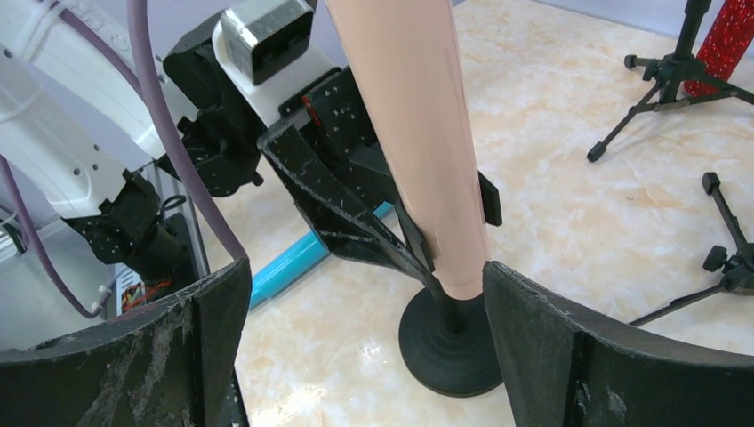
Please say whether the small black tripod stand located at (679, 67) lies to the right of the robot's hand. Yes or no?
Yes
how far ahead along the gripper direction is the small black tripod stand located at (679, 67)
0.292 meters
